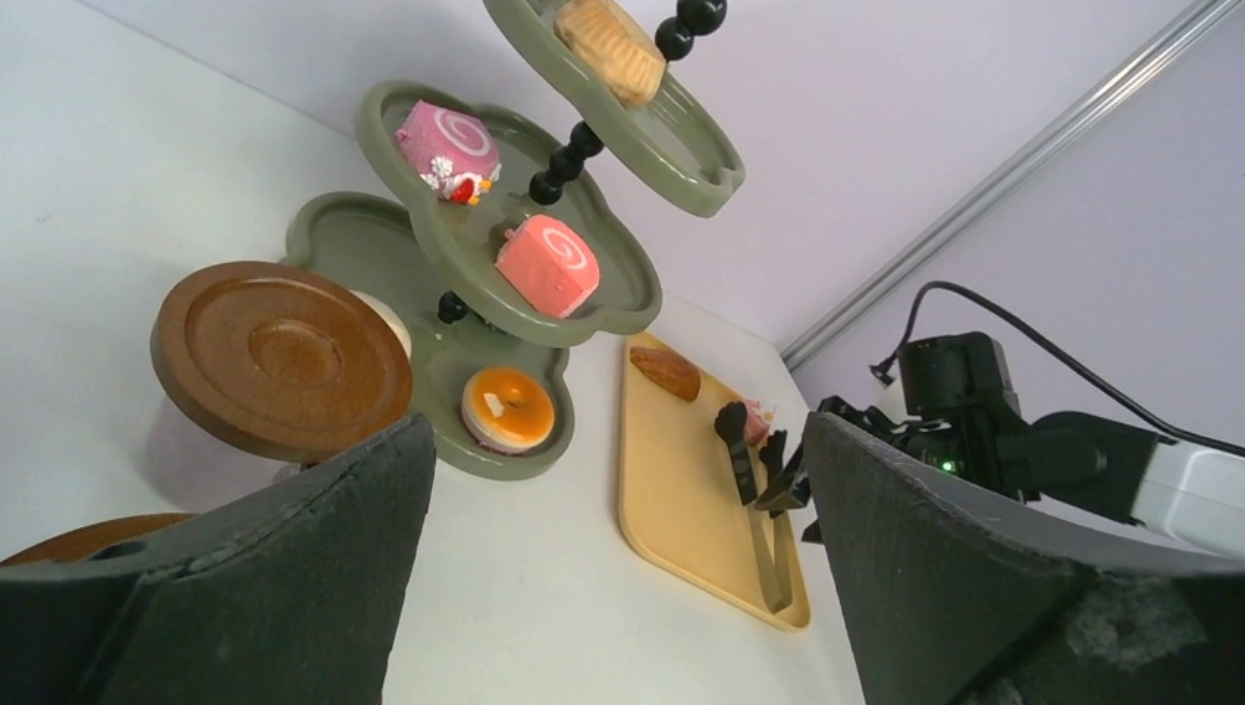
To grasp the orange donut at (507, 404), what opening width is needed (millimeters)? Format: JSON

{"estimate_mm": 68}

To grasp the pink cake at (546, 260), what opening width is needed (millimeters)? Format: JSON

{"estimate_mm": 57}

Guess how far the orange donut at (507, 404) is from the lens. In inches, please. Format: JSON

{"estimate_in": 17.9}

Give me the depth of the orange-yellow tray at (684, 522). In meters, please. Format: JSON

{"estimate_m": 0.560}

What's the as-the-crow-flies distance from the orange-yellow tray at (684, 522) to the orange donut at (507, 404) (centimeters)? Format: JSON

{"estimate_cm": 20.6}

